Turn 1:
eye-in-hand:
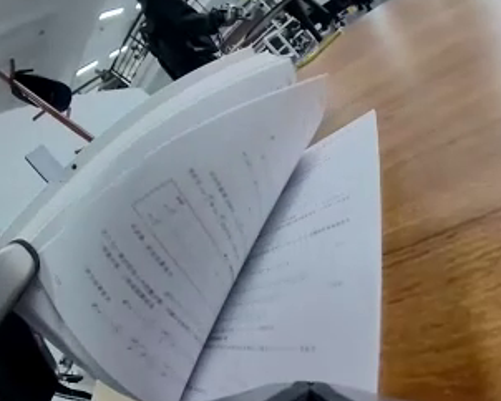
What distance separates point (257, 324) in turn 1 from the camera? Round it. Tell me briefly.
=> The depth is 14 centimeters.
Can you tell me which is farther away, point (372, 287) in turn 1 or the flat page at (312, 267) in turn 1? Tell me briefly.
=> That's the flat page at (312, 267) in turn 1.
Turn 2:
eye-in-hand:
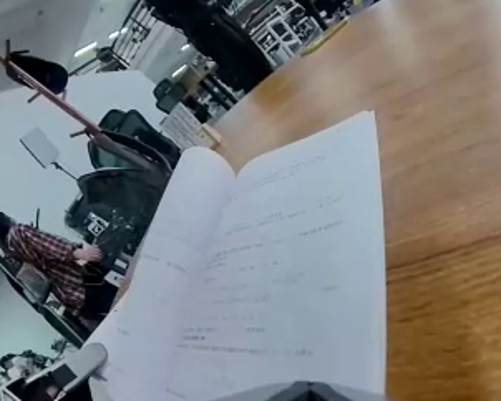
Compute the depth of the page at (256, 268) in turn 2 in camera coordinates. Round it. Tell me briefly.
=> Approximately 18 centimeters.
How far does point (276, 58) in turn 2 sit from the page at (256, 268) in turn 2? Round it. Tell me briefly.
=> Best guess: 524 centimeters.
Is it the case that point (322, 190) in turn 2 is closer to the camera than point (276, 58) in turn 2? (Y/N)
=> Y
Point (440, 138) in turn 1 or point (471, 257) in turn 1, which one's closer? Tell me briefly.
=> The closer one is point (471, 257) in turn 1.
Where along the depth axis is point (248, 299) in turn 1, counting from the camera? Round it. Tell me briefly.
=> Its depth is about 16 centimeters.
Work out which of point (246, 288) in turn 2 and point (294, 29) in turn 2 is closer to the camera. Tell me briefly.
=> Point (246, 288) in turn 2 is nearer.
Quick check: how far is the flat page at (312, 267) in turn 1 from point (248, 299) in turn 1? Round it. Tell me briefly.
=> Around 5 centimeters.
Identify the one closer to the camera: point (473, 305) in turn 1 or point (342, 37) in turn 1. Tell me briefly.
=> Point (473, 305) in turn 1, it seems.
